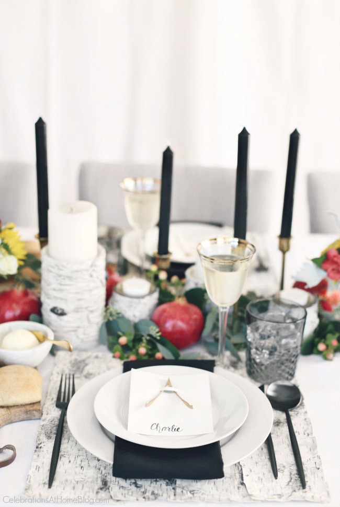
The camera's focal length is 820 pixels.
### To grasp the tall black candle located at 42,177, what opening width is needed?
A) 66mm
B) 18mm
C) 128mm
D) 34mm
B

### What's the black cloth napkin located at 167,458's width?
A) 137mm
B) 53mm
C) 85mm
A

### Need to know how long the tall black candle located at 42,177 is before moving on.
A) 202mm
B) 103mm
A

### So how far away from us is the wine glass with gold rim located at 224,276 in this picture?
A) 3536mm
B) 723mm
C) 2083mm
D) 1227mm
D

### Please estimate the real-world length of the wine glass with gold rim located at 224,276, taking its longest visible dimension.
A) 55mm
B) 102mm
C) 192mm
C

